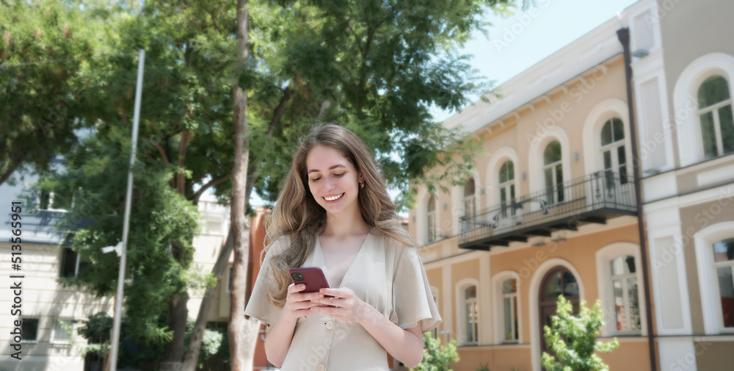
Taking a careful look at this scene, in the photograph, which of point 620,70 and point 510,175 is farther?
point 510,175

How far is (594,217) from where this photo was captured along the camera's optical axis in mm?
13906

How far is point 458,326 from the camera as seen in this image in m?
19.5

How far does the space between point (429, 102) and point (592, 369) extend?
5.59 meters

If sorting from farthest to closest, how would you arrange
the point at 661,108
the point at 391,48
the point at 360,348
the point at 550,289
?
the point at 550,289 > the point at 661,108 > the point at 391,48 > the point at 360,348

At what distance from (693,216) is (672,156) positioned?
1.39 meters

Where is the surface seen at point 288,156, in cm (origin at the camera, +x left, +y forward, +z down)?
(138, 1045, -50)

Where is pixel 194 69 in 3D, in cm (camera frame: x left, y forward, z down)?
(428, 1483, -287)

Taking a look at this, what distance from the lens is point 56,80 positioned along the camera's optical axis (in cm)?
1468

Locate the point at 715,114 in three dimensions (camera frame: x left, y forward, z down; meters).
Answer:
(-7.09, 12.20, -1.44)

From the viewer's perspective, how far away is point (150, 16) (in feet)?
50.0

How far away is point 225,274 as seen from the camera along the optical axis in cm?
2567

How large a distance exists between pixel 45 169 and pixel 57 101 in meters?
2.03

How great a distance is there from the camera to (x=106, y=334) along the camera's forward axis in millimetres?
19172

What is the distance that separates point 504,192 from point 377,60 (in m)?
9.03

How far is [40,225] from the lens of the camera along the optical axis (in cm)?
2016

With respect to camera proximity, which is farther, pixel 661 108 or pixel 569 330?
pixel 661 108

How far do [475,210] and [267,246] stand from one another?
17.1 meters

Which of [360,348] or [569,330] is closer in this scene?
[360,348]

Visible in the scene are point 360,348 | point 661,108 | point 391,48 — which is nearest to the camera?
point 360,348

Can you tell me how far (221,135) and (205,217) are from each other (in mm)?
3469

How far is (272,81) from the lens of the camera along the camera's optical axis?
11516 millimetres

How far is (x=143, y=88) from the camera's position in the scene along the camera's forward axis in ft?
45.0
